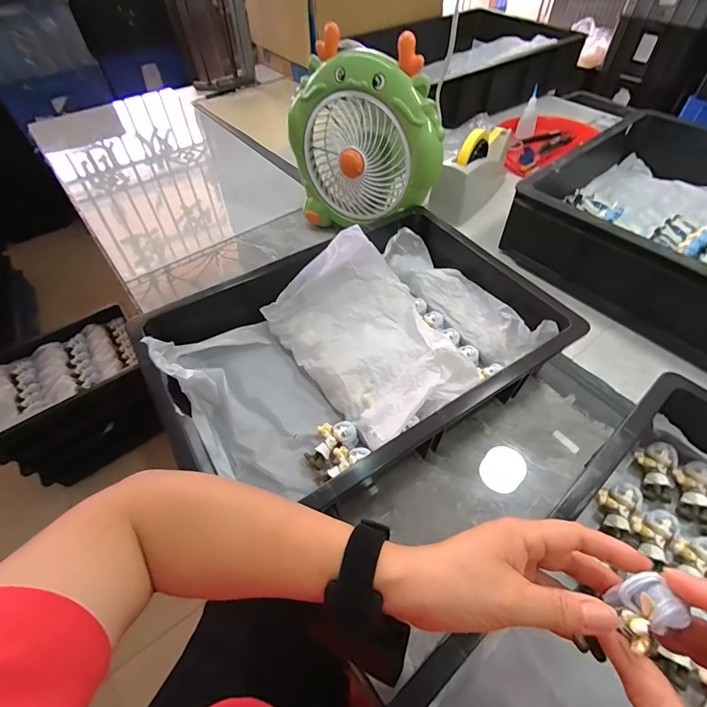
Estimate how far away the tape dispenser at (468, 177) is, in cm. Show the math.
Opposite edges: (510, 131), (436, 216)
Physical span ≈ 21.5 cm
Span in pixels = √((510 − 436)² + (216 − 131)²) = 113 px
Focal length ≈ 380 px
Depth = focal length × physical span / span in pixels = 380 × 21.5 / 113 = 72.3 cm
